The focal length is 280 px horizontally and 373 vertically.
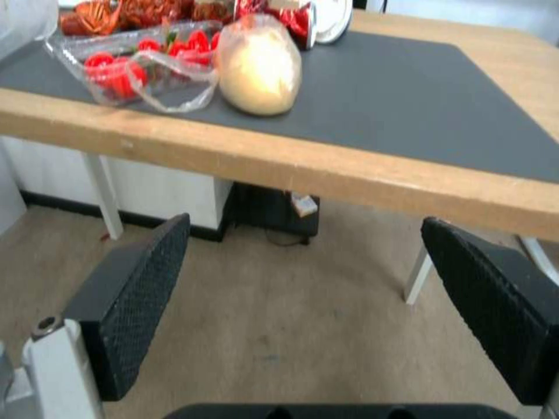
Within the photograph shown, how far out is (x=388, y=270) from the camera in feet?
3.891

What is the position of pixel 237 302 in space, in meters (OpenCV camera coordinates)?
(-0.160, 0.245, 1.027)

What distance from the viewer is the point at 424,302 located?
1088 mm

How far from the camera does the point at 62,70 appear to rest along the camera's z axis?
1.091 ft

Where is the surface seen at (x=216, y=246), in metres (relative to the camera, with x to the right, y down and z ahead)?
(-0.274, 0.107, 1.189)

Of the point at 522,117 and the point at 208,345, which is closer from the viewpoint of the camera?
the point at 522,117

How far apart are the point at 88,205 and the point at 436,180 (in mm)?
1395

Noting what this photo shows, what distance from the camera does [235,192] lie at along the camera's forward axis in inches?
51.60

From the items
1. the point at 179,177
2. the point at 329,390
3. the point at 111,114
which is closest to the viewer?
the point at 111,114

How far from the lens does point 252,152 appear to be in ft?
0.773

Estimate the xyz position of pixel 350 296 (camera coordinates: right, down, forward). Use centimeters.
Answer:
(26.2, 24.0, 108.2)

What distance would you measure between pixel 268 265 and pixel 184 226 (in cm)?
105.4

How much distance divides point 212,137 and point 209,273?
0.904m

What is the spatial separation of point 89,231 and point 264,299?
0.783 meters

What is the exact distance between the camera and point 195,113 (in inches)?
10.80

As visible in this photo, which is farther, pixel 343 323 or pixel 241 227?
pixel 241 227

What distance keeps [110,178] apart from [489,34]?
1.278 m

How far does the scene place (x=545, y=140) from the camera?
0.273 m

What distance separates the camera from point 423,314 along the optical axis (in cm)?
105.1

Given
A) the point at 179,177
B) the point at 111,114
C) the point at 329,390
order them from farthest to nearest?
1. the point at 179,177
2. the point at 329,390
3. the point at 111,114

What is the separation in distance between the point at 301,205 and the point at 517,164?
1.021 m

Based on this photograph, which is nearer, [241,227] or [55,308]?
[55,308]

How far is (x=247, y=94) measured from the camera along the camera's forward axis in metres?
0.259
